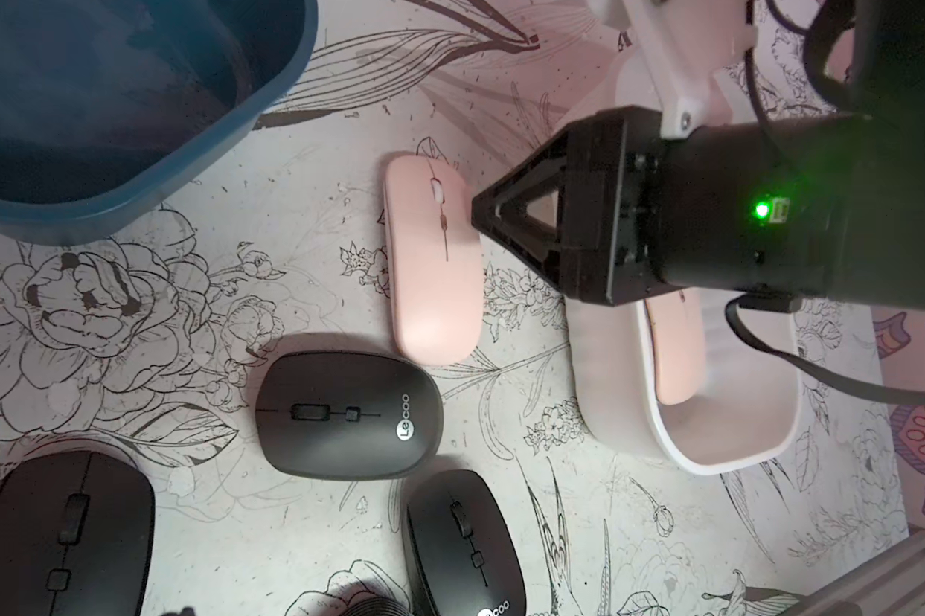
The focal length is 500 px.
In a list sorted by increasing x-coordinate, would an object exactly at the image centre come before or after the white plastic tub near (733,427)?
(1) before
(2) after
1
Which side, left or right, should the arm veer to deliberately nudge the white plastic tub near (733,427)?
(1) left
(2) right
2
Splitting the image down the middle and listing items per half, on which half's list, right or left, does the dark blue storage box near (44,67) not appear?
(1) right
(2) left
1
